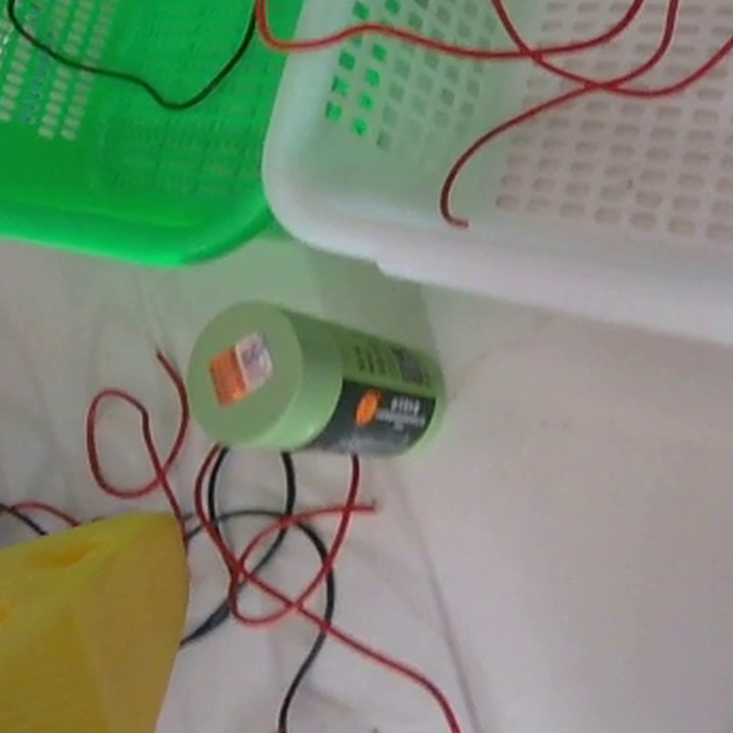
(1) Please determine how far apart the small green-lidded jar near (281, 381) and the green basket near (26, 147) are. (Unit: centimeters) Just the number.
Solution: 28.2
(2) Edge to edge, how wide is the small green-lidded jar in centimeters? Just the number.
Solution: 4.5
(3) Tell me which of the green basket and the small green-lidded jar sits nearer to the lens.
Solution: small green-lidded jar
